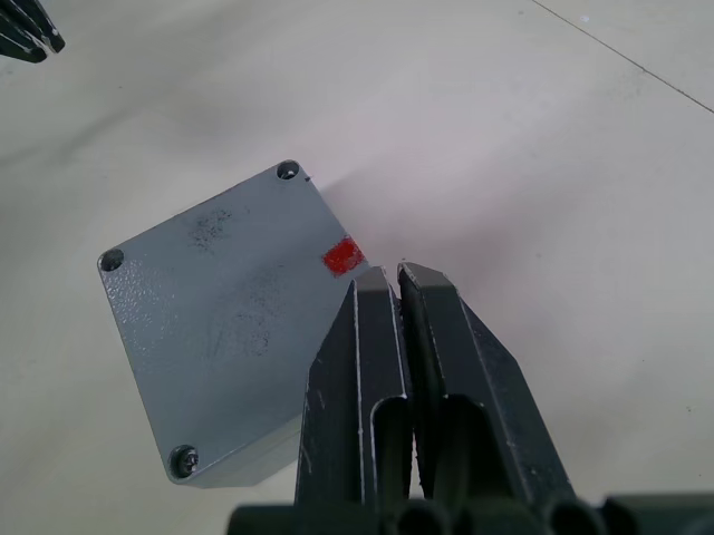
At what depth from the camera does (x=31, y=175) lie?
22.6cm

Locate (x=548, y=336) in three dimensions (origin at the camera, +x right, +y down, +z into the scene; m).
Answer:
(0.069, 0.026, 0.157)

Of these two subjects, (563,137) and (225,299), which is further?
(563,137)

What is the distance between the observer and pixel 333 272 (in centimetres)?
12.3

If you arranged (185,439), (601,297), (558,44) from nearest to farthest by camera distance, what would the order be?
(185,439), (601,297), (558,44)

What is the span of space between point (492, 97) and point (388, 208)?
0.274 ft

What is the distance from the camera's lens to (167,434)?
10.6cm

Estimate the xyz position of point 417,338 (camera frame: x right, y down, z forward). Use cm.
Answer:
(1.0, 1.3, 7.4)

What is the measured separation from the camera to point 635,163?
0.189 meters

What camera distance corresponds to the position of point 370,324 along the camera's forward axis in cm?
7.3

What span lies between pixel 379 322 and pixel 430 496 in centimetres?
2.8

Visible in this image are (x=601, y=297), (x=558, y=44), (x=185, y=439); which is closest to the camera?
(x=185, y=439)

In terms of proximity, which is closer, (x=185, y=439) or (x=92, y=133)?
(x=185, y=439)

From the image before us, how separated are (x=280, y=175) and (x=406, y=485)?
10.7 cm

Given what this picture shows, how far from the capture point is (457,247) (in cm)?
17.9

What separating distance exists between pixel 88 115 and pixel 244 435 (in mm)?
224

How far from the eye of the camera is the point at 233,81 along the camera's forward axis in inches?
9.50

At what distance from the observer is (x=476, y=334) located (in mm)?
71

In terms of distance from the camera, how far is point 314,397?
63mm

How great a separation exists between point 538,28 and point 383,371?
0.246 metres

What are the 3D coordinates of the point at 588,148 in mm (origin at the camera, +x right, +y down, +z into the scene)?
(104, -52, 195)

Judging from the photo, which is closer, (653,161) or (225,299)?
(225,299)
